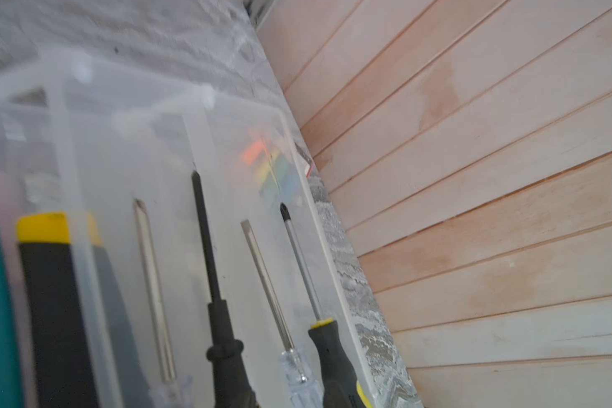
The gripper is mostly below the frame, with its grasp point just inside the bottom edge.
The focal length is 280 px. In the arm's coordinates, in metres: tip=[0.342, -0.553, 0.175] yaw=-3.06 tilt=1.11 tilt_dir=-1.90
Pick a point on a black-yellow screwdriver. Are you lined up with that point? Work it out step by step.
Black-yellow screwdriver: pixel (337, 369)
Going straight down, the gripper lands at: (149, 404)
Error right in the picture ≈ 0.060 m
Error up in the picture ≈ 0.015 m
Picture right, in the arm's axes = (cos(yaw), sin(yaw)) = (cos(-3.06), sin(-3.06)) = (-0.997, -0.082)
Picture up, in the arm's axes = (-sin(yaw), cos(yaw)) = (0.082, -0.997)
Move = error right * picture right + error up * picture up = 0.060 * (-0.997, -0.082) + 0.015 * (0.082, -0.997) = (-0.059, -0.020) m
Goal = tip + move = (0.342, -0.553) + (-0.059, -0.020) = (0.283, -0.573) m
Length of the move = sqrt((-0.059)^2 + (-0.020)^2) = 0.062 m
Lined up (within 0.02 m)? 0.062 >= 0.02, so no
